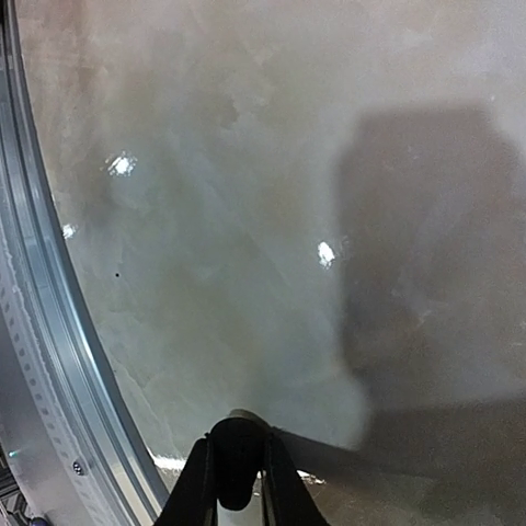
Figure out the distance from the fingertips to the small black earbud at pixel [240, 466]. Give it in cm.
0.4 centimetres
